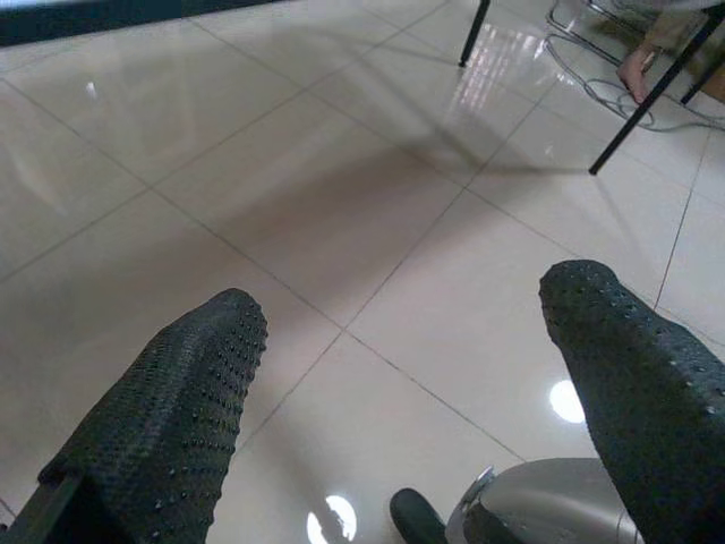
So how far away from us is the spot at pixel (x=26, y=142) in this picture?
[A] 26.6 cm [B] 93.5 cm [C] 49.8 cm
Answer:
[B] 93.5 cm
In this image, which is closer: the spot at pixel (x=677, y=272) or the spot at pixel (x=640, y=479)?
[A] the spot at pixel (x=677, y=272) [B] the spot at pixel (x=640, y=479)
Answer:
[B] the spot at pixel (x=640, y=479)
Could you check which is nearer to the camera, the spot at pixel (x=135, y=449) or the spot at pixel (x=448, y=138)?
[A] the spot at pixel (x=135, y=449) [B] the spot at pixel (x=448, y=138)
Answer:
[A] the spot at pixel (x=135, y=449)
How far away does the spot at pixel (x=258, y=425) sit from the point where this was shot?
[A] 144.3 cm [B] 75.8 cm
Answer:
[B] 75.8 cm
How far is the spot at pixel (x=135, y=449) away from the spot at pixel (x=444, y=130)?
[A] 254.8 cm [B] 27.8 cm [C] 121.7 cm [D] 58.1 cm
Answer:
[C] 121.7 cm
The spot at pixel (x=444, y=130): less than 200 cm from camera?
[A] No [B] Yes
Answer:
[B] Yes
